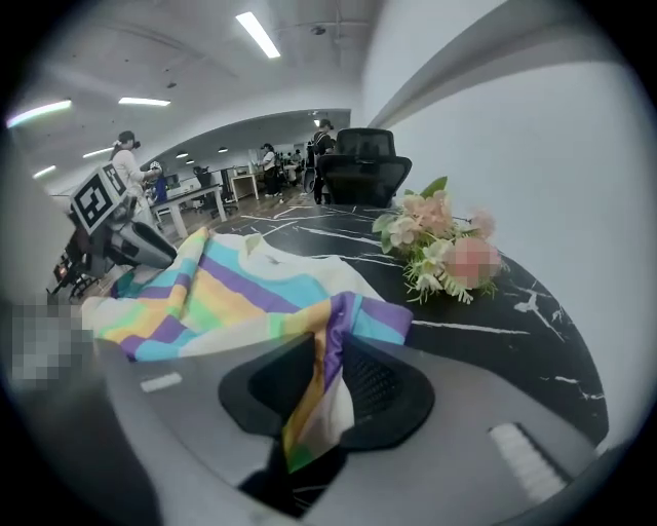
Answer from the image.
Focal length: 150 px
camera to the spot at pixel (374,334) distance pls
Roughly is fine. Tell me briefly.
I'd estimate 11 cm.
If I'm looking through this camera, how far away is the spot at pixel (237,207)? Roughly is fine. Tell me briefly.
Maybe 330 cm.
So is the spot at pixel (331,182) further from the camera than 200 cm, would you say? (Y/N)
N
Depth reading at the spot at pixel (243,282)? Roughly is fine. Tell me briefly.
I'd say 17 cm.
